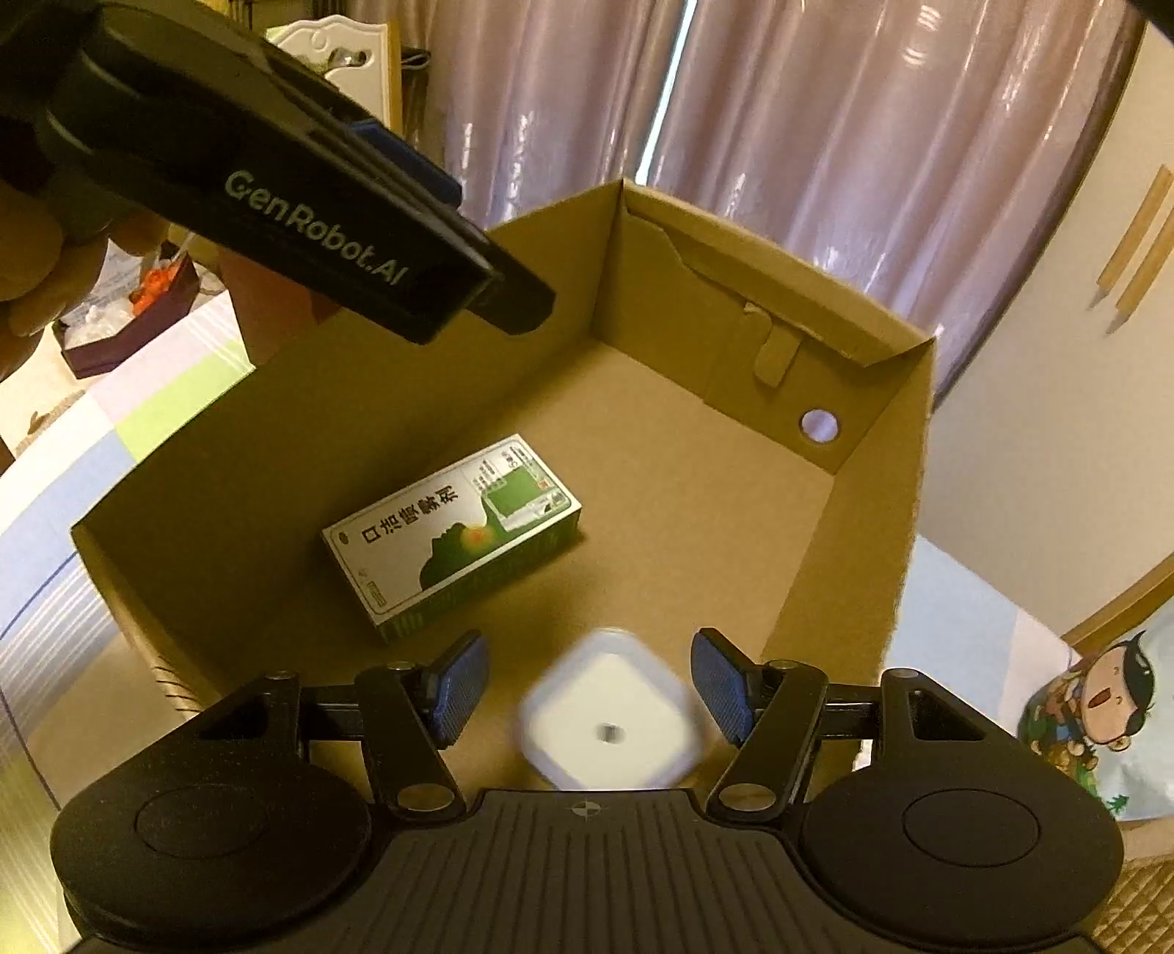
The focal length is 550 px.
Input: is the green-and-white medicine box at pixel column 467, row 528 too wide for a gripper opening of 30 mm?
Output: Yes
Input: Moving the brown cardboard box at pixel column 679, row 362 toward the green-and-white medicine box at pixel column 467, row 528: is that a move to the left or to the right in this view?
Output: Left
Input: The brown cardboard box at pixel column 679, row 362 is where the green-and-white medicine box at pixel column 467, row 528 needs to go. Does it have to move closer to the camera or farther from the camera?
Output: Farther
